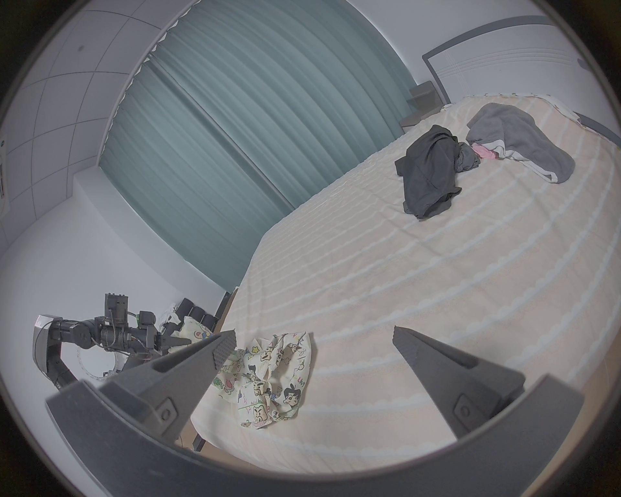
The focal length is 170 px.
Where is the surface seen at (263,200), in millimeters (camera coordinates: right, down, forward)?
(-476, -490, 1625)

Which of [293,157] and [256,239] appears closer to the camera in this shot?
[293,157]

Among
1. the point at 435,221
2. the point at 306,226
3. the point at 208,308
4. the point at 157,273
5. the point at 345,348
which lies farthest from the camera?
the point at 208,308

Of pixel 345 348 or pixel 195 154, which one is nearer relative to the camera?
pixel 345 348

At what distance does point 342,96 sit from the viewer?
1.090 metres

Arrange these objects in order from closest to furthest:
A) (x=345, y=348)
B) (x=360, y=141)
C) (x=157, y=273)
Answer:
(x=345, y=348)
(x=360, y=141)
(x=157, y=273)

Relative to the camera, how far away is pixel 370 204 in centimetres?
64.8

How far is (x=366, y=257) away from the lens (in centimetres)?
45.8

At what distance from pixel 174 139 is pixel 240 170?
31.87 inches

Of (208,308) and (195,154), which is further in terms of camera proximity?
(208,308)

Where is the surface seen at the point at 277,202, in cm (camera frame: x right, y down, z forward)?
(-32.3, -45.9, 163.1)

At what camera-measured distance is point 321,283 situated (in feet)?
1.687

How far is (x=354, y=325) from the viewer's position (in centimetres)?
33.6

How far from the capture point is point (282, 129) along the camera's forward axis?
1.250 meters

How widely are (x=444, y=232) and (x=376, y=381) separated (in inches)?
13.57

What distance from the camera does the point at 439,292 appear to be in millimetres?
258

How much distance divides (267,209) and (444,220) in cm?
158.6

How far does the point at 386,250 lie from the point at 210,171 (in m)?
1.754

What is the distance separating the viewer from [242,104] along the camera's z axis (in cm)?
110.2

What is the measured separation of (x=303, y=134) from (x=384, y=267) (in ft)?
4.537

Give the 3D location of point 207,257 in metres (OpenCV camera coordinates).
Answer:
(-1.380, 0.122, 2.034)

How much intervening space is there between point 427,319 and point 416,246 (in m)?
0.180

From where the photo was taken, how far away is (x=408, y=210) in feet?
1.494
